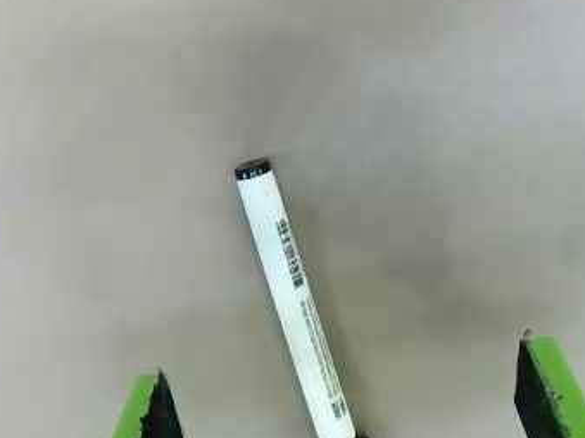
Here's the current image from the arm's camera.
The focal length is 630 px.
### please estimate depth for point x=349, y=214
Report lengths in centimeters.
Depth: 16.9cm.

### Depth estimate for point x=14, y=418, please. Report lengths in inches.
Roughly 8.1in.

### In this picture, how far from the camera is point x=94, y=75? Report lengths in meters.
I'd estimate 0.166m.

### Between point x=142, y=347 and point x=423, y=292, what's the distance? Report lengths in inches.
Approximately 3.4in.

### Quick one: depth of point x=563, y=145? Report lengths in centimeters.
15.7cm.

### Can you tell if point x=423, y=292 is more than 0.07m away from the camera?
yes

